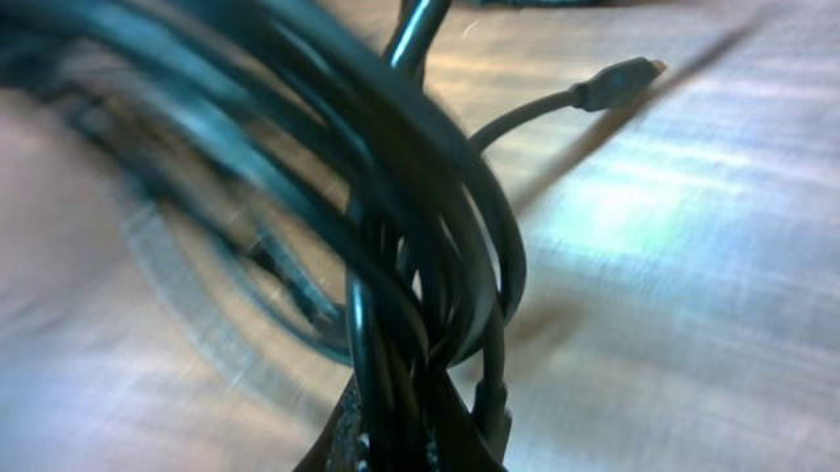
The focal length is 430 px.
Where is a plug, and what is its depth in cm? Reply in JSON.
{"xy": [620, 83], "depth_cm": 15.4}
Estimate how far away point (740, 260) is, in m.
0.136
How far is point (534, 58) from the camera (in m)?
0.170
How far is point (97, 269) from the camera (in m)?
0.246
